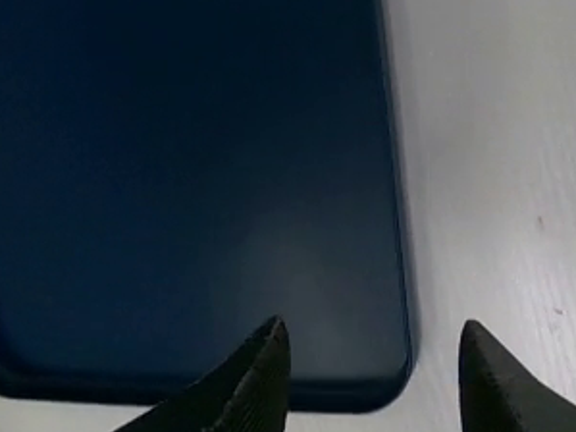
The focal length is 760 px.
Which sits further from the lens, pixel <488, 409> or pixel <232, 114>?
pixel <232, 114>
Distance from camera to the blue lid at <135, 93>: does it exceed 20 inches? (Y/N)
N
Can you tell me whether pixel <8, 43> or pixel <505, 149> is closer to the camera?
pixel <505, 149>
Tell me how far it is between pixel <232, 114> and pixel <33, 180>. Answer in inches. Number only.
3
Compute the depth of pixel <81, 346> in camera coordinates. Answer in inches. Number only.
12
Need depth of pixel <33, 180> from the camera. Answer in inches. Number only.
11
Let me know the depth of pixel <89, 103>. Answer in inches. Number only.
11
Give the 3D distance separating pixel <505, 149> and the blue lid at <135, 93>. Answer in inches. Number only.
5
